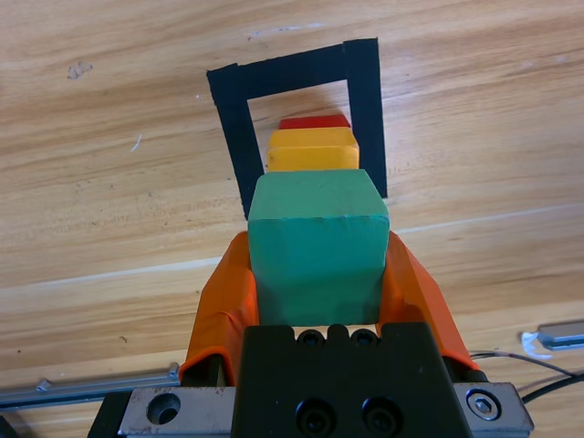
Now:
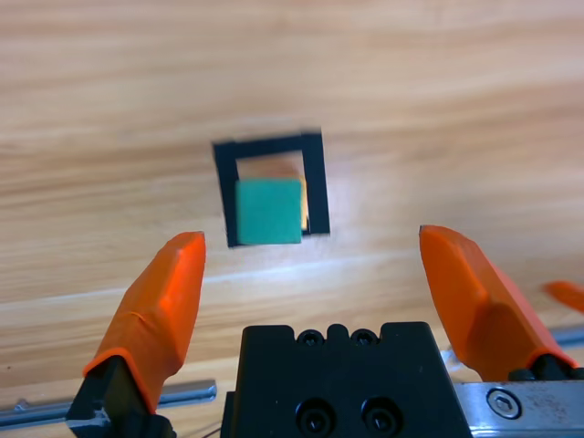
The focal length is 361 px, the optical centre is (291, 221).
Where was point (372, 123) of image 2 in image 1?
[464, 21]
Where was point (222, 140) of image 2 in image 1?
[220, 65]
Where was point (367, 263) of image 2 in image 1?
[436, 232]
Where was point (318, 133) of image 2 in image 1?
[373, 41]
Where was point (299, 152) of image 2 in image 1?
[342, 80]
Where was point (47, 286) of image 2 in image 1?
[33, 271]
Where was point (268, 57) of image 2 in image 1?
out of view
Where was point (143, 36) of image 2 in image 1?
out of view
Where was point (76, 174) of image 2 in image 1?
[26, 133]
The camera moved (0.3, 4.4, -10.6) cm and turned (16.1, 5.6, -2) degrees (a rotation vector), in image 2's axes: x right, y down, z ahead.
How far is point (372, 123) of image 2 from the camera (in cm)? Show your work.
In image 1: (464, 21)
Lens distortion: small
Corrected for the turn = (464, 21) rotated by (-16.1, -5.6, 2) degrees = (412, 148)
Shift in x = 412 − 372 = 40 px
Pixels from centre = 412 − 291 = 121 px
Depth = (focal length × move right − pixels from centre × move ahead) ÷ shift = (361 × 0.3 − 121 × (-10.6)) ÷ 40 = (108.3 − (-1282.6)) ÷ 40 = 1390.9 ÷ 40 = 34.8 cm
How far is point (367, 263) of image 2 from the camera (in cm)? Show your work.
In image 1: (436, 232)
Lens distortion: small
Corrected for the turn = (436, 232) rotated by (-16.1, -5.6, 2) degrees = (400, 340)
Shift in y = 340 − 263 = 77 px
Pixels from centre = 340 − 221 = 119 px
Depth = (focal length × move down − pixels from centre × move ahead) ÷ shift = (361 × 4.4 − 119 × (-10.6)) ÷ 77 = (1588.4 − (-1261.4)) ÷ 77 = 2849.8 ÷ 77 = 37.0 cm
